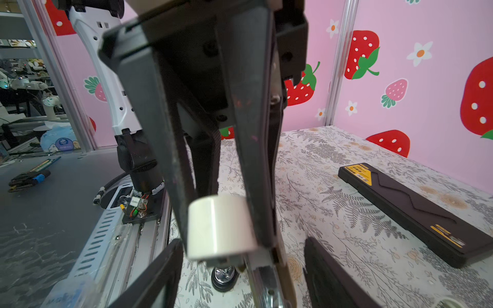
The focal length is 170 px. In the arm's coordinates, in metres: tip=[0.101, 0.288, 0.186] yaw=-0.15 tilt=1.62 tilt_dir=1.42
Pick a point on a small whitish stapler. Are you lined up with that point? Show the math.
Small whitish stapler: pixel (218, 226)
Going straight down, the gripper lands at: (241, 248)
Offset right in the picture ≈ -0.007 m
Offset up in the picture ≈ -0.027 m, after correcting for the viewing angle (in raw pixels, the point is above the landing spot)
Picture right, in the arm's axes = (cos(yaw), sin(yaw)) = (cos(-0.15), sin(-0.15)) = (0.989, -0.149)
Picture up, in the arm's axes = (-sin(yaw), cos(yaw)) = (0.149, 0.989)
Move = offset right * picture right + offset up * picture up = -0.007 * (0.989, -0.149) + (-0.027) * (0.149, 0.989) = (-0.011, -0.026) m
Goal = tip + move = (0.101, 0.288) + (-0.011, -0.026) = (0.090, 0.262) m
Length of the move = sqrt((-0.011)^2 + (-0.026)^2) = 0.028 m
Lined up (within 0.02 m)? 0.028 >= 0.02, so no
